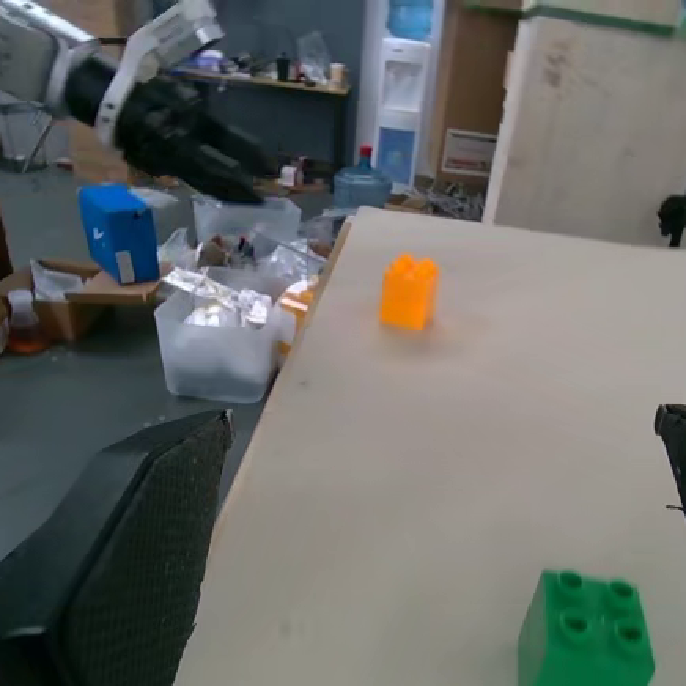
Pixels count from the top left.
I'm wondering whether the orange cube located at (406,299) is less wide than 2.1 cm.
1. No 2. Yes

1

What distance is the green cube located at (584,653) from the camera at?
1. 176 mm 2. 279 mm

1

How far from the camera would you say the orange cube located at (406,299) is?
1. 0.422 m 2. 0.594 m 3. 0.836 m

1

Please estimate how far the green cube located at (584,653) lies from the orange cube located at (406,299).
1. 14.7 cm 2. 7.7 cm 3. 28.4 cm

3

